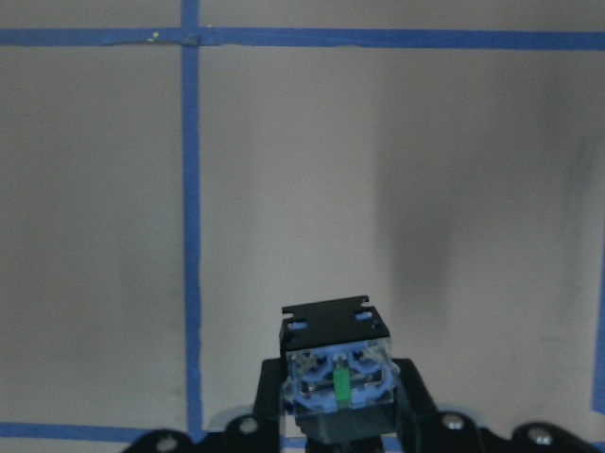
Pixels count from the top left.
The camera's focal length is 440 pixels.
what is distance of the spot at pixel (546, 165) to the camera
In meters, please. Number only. 0.245
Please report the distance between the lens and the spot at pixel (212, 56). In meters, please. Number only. 0.246
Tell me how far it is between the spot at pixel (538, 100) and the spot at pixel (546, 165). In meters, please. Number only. 0.036
